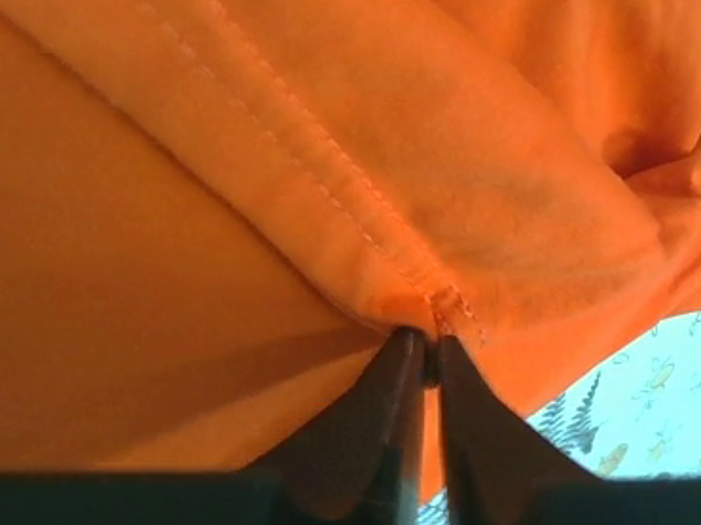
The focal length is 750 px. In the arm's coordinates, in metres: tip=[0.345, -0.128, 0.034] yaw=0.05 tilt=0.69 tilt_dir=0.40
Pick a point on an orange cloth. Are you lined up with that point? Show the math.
Orange cloth: pixel (226, 80)
Spot straight below the gripper: (395, 319)
Error right in the picture ≈ -0.027 m
Error up in the picture ≈ 0.061 m
Picture right, in the arm's axes = (cos(yaw), sin(yaw)) = (cos(0.05), sin(0.05)) = (0.999, 0.050)
Picture up, in the arm's axes = (-sin(yaw), cos(yaw)) = (-0.050, 0.999)
Move = error right · picture right + error up · picture up = -0.027 · (0.999, 0.050) + 0.061 · (-0.050, 0.999) = (-0.030, 0.060) m
Target = tip + move = (0.345, -0.128) + (-0.030, 0.060) = (0.315, -0.068) m
Length of the move = √((-0.030)² + 0.060²) = 0.067 m
Lined up (within 0.02 m)? 0.067 ≥ 0.02, so no
